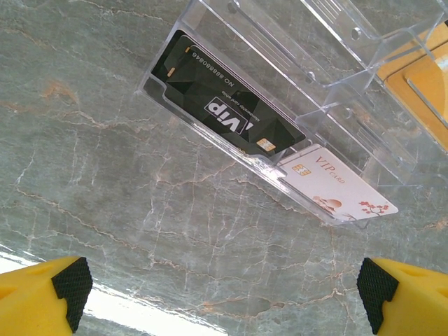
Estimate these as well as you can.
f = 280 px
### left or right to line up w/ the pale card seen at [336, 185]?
right

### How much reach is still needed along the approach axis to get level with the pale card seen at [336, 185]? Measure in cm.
roughly 10.3 cm

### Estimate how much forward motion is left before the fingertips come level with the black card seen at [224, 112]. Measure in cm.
roughly 10.0 cm

